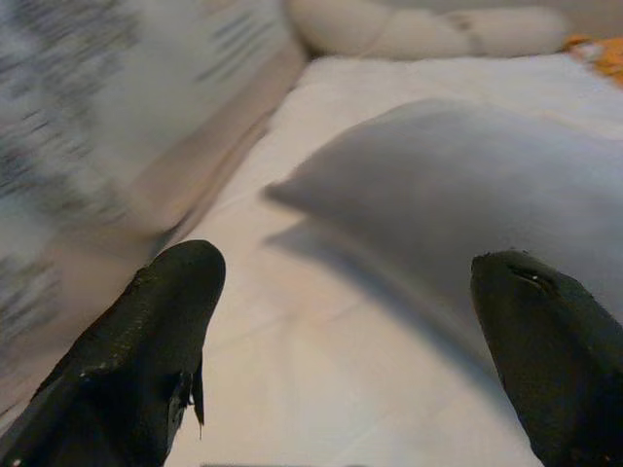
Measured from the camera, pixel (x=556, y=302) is 3 in away.
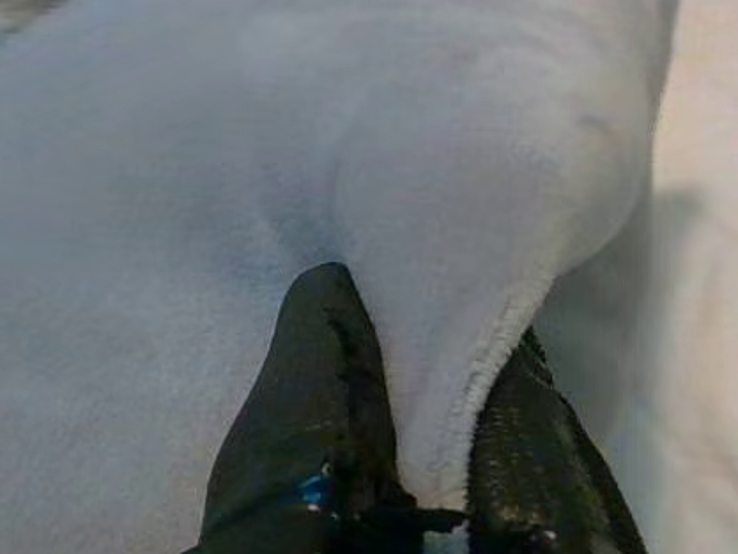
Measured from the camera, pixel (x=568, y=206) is 3 in away.
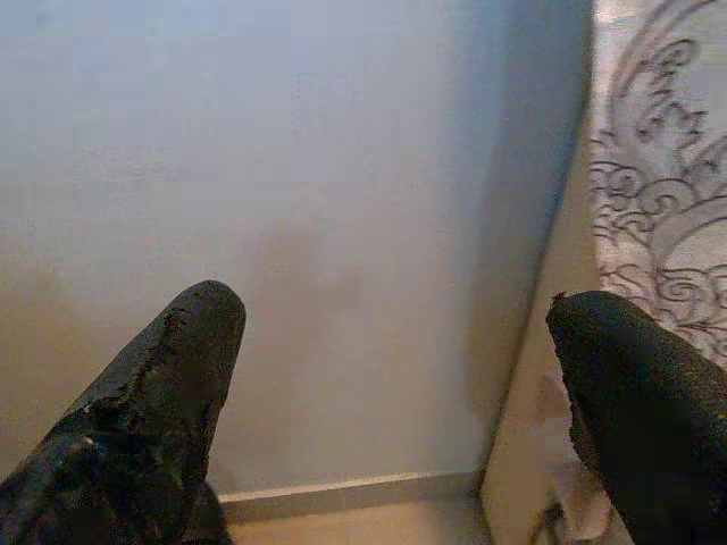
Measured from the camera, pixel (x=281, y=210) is 17 in away.
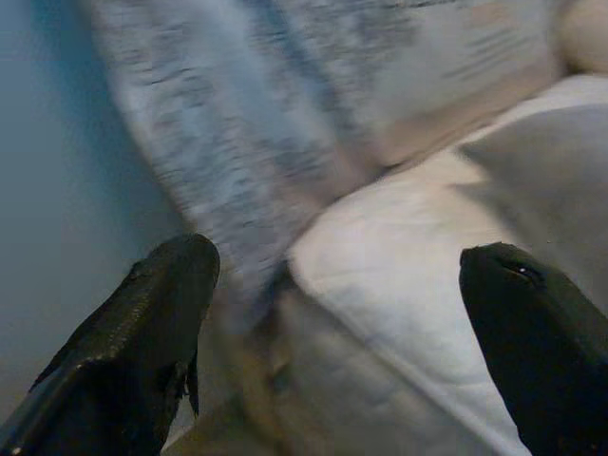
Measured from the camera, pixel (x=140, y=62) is 17 in away.
